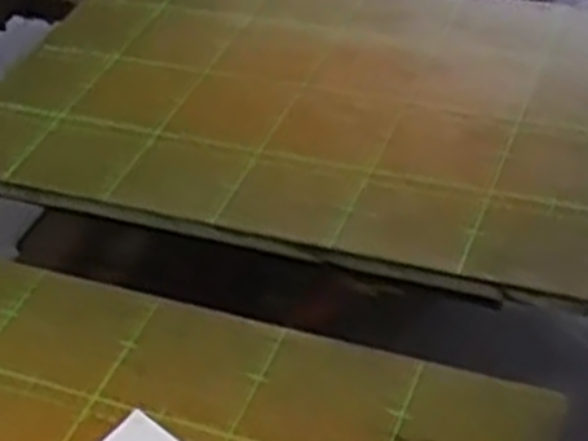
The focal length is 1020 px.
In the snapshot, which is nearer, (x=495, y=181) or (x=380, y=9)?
(x=495, y=181)

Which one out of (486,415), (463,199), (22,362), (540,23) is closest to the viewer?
(486,415)

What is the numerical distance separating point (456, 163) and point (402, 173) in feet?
0.151

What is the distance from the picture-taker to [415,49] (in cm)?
96.4

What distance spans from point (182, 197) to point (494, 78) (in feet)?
0.978

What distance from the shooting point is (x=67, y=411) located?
0.680m

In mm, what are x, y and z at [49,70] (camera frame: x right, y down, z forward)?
(-235, -144, 988)

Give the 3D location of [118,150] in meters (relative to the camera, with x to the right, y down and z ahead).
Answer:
(-0.156, -0.062, 0.908)

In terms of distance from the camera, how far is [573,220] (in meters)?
0.783

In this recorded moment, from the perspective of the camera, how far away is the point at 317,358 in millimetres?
695

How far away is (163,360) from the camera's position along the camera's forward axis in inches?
27.93

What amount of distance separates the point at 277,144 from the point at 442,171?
145 millimetres

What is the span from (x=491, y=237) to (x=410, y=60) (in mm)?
250

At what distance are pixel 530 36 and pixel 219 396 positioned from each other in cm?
46.4

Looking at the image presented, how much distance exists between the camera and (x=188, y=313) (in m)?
0.738

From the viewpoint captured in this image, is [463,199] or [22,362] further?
[463,199]

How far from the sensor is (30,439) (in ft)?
2.187

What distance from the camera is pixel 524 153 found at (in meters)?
0.843

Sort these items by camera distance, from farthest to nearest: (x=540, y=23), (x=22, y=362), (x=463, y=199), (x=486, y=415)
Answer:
(x=540, y=23) → (x=463, y=199) → (x=22, y=362) → (x=486, y=415)

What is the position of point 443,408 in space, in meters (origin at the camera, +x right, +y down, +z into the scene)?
(0.097, 0.121, 0.655)

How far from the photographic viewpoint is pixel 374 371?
26.99 inches

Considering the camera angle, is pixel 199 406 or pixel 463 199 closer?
pixel 199 406

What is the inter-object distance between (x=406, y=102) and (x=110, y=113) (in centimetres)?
26.9
